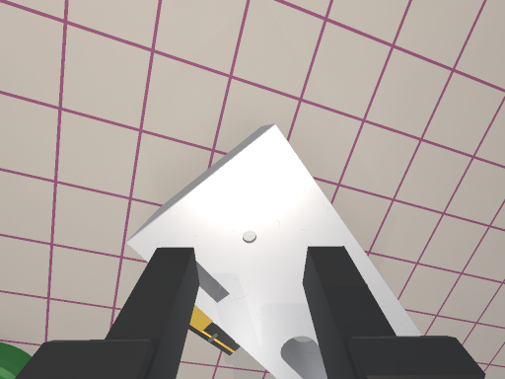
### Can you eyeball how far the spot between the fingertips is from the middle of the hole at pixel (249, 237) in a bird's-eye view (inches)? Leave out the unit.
0.4

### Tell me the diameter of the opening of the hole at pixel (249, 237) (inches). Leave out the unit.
0.3

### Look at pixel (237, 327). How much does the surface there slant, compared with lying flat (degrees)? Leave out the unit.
0

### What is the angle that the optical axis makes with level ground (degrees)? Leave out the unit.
74

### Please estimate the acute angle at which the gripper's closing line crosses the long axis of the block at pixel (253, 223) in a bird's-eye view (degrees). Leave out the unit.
53

